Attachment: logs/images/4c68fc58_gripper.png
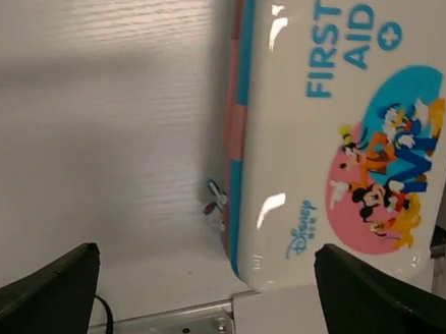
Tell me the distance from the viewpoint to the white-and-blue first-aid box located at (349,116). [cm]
23.4 centimeters

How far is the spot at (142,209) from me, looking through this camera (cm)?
30.0 centimeters

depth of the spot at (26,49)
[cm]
25.4 centimeters

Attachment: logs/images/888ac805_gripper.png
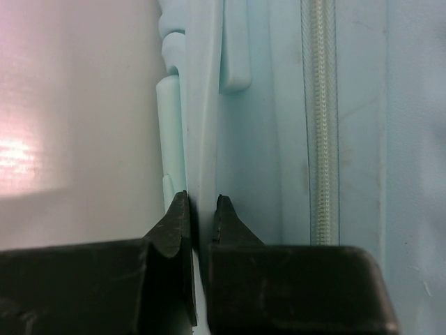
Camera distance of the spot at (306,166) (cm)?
15.0 centimeters

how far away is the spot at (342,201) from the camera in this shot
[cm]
14.8 centimeters

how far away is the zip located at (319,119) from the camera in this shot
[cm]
14.3 centimeters

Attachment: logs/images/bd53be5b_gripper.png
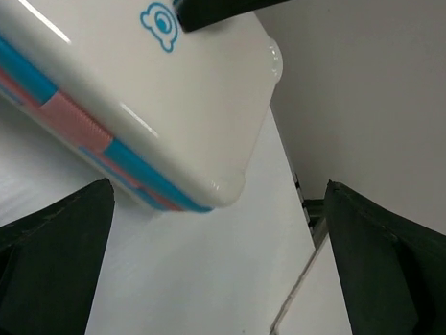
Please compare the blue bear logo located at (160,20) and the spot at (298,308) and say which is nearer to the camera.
the blue bear logo located at (160,20)

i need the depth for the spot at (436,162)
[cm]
41.1 centimeters

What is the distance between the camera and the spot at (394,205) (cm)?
46.4 centimeters

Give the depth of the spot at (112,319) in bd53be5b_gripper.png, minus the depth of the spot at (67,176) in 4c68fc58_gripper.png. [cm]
-4.2 centimeters

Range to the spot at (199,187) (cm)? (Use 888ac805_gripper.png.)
11.7 centimeters

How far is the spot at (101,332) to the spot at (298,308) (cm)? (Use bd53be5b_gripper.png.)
24.2 centimeters

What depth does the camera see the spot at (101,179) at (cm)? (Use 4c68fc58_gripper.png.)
28.7 centimeters

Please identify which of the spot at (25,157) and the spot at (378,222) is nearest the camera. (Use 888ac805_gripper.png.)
the spot at (25,157)

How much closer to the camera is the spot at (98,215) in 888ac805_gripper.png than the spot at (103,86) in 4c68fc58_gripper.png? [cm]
11.0 centimeters

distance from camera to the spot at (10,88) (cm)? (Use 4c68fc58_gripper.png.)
25.8 centimeters

